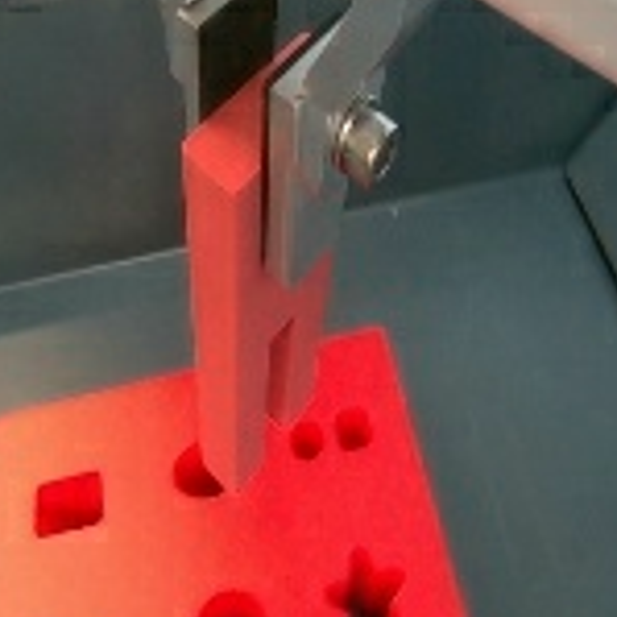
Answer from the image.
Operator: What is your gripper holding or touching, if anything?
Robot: It is holding a red piece with a slot in its lower end.
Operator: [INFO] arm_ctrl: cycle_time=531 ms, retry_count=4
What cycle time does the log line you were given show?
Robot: The log line shows a cycle time of 531 ms.
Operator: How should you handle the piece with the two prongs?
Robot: Keep it upright and lower it gently.
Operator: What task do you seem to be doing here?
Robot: I seem to be fitting a part into a matching opening.
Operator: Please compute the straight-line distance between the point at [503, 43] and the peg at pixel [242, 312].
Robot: 35.6 cm
